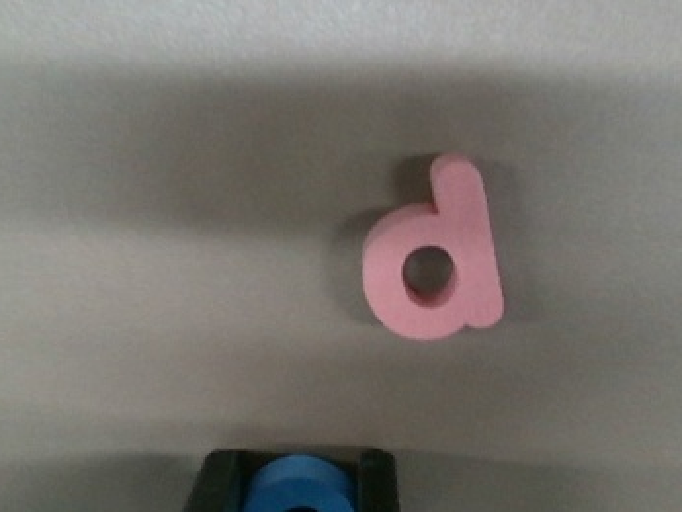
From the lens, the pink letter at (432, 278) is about 14.9 centimeters away.
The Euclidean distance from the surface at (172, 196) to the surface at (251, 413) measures 4.7 centimeters.
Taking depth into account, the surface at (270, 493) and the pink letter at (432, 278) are 5.3 centimeters apart.
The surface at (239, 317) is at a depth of 15.0 centimeters.
